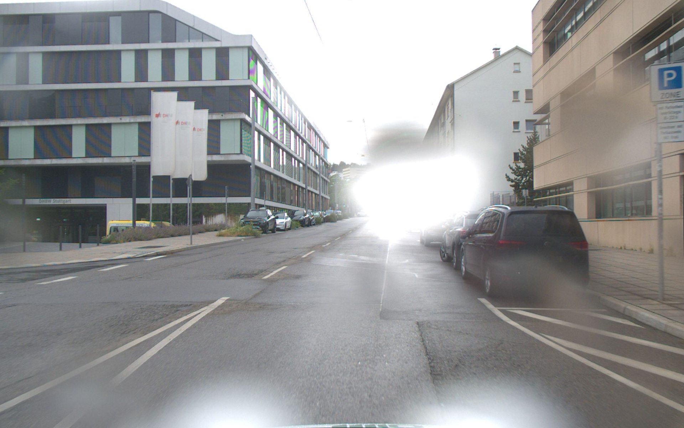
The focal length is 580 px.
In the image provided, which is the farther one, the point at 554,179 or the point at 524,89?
the point at 524,89

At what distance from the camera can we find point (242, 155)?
52426 mm

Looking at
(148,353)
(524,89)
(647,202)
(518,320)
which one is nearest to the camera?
(148,353)

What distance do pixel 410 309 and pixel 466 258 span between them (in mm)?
4738

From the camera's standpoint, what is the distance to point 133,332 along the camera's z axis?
7562 millimetres

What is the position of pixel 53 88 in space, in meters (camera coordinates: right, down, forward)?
(-29.15, -11.50, 56.95)

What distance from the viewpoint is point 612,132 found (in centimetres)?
2185

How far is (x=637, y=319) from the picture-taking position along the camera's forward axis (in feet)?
27.6

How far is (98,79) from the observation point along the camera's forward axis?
5699cm

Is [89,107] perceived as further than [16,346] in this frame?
Yes

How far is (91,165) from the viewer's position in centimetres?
5551

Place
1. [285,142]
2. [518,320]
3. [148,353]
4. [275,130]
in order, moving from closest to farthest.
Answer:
[148,353]
[518,320]
[275,130]
[285,142]

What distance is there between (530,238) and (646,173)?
12.8m

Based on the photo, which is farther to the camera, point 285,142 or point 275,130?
point 285,142

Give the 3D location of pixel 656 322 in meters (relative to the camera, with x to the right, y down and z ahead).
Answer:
(4.28, 1.48, 7.98)

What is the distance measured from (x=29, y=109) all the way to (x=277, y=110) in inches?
1016

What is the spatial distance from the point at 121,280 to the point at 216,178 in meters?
43.0

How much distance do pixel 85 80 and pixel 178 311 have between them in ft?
181

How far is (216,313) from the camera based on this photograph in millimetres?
8695

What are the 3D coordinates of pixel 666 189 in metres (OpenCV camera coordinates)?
(9.82, -0.61, 17.73)

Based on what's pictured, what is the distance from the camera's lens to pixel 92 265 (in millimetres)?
17990

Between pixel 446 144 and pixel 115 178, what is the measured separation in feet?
112

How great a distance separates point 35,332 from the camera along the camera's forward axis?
754 centimetres
